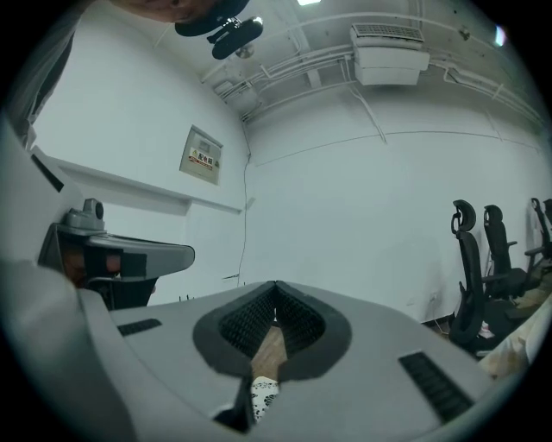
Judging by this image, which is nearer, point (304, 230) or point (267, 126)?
point (304, 230)

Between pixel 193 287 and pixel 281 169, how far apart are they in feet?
4.895

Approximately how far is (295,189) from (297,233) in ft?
1.528

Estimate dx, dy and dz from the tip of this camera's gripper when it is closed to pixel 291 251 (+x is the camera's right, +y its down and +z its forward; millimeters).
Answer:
(165, 273, 1193)

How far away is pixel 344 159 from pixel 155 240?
5.901 feet

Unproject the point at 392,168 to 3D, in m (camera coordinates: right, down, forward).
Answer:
(1.098, -0.480, 0.939)

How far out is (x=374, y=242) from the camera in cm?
97.2

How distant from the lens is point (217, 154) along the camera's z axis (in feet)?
4.129

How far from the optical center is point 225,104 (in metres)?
1.324

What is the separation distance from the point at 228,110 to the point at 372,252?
233.0 cm

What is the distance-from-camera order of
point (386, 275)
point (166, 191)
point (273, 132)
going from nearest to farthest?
point (166, 191) < point (386, 275) < point (273, 132)

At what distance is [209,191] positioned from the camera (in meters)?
1.100

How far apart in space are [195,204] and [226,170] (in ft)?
1.711

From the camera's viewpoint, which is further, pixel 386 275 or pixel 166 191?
pixel 386 275

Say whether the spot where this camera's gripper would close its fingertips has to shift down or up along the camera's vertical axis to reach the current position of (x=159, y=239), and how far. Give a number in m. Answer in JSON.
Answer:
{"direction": "down", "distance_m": 0.098}

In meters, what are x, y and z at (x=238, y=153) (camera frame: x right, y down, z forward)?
(-0.484, -0.848, 1.523)

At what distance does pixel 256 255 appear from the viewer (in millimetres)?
1474

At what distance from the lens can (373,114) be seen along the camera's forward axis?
101.9cm

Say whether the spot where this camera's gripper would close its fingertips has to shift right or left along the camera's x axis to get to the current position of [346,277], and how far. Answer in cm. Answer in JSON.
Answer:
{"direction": "right", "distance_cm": 64.1}

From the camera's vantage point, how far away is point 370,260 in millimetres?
970

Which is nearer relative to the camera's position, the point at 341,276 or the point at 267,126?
the point at 341,276

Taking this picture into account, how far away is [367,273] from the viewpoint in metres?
0.964

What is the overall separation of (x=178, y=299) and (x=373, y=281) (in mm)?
1663

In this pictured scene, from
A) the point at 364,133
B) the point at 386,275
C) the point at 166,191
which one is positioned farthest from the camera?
the point at 364,133

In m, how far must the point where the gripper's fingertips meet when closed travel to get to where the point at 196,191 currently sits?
1.134

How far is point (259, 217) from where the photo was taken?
151.7 cm

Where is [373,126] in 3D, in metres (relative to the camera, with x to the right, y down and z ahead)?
(1.050, -1.005, 1.028)
